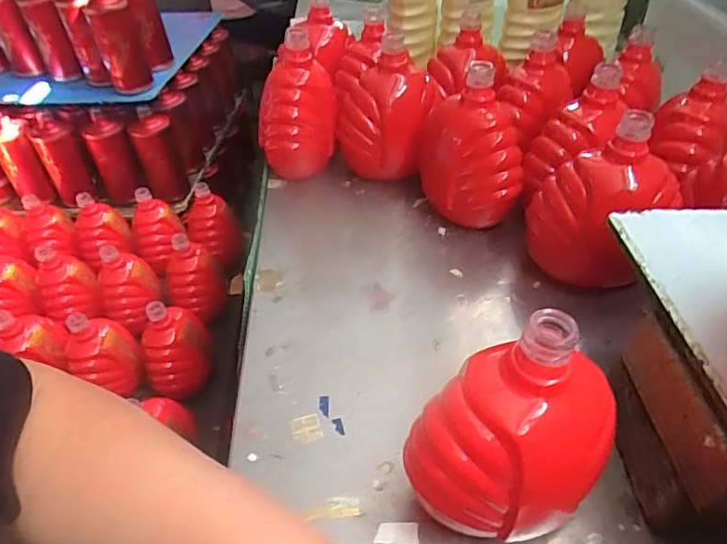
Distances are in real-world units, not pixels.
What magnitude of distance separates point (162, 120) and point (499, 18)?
2.230 ft

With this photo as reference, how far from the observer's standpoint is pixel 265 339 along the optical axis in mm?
473

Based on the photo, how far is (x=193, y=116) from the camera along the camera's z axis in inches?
47.40

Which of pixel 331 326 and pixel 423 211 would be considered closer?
pixel 331 326

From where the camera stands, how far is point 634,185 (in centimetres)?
46.2

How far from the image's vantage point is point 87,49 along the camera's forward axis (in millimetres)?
1037

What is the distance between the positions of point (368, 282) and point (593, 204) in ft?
0.742

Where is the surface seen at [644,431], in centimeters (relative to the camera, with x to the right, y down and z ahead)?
(19.0, 10.8, 35.1)

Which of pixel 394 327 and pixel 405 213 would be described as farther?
pixel 405 213

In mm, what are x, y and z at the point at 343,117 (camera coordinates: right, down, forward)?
(-24, -185, 623)

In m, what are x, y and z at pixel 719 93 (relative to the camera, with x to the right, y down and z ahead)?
(0.356, -0.179, 0.518)

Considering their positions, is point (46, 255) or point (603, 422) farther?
point (46, 255)

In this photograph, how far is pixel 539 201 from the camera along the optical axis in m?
0.494

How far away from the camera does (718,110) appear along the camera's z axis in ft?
1.713

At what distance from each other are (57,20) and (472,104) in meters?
0.898

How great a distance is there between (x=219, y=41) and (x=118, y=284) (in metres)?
0.753

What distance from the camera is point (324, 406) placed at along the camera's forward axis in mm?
424

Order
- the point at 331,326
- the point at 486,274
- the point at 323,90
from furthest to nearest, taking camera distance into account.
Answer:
the point at 323,90 > the point at 486,274 > the point at 331,326

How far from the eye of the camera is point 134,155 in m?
1.071

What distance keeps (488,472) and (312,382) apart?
7.30 inches

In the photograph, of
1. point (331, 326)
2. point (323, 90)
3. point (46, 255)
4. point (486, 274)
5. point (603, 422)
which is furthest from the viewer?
point (46, 255)

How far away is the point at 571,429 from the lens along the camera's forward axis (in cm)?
28.9

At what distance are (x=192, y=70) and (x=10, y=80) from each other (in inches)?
14.92
